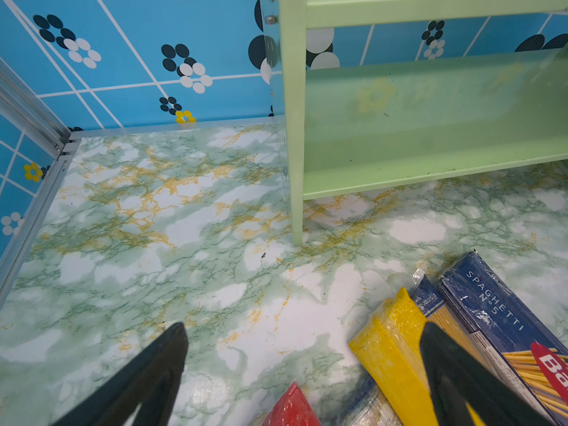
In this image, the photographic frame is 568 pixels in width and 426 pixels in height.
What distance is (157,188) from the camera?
0.40 meters

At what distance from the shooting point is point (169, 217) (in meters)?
0.38

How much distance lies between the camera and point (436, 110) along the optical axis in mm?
282

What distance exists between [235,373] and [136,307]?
14.6cm

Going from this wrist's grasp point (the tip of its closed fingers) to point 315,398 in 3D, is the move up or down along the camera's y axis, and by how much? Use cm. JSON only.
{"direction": "down", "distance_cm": 14.0}

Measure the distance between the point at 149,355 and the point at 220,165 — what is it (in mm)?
365

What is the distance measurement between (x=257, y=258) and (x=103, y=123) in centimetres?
42.0

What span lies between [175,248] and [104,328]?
0.361ft

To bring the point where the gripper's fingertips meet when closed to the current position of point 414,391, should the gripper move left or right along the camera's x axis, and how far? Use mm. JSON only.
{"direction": "right", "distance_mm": 117}

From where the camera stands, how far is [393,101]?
0.29 meters

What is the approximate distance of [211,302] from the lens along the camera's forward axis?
315 millimetres

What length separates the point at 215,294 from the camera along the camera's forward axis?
0.32 m

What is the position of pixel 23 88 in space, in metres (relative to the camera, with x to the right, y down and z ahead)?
(-0.426, -0.191, 0.417)

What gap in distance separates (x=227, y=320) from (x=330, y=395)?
0.14m

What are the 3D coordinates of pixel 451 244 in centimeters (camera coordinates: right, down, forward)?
(24.4, 4.3, 33.2)

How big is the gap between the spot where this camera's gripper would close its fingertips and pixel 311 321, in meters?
0.22

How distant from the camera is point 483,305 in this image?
26.0 centimetres

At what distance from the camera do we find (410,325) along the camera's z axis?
0.24 metres

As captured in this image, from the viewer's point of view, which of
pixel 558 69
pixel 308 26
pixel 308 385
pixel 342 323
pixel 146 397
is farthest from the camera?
pixel 558 69

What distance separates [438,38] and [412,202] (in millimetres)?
292

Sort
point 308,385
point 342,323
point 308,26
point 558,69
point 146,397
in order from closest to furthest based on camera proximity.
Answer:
point 146,397 → point 308,26 → point 308,385 → point 342,323 → point 558,69

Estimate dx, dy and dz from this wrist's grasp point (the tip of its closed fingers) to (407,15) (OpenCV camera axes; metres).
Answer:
(0.057, -0.141, 0.016)

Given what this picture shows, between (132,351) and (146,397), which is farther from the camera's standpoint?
(132,351)

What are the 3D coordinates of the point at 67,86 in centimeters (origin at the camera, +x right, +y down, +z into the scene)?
(-37.0, -20.4, 42.9)

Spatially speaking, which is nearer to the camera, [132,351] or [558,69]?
[132,351]

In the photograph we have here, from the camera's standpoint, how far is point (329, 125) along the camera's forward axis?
0.28 metres

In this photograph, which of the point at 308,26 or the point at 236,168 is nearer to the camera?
the point at 308,26
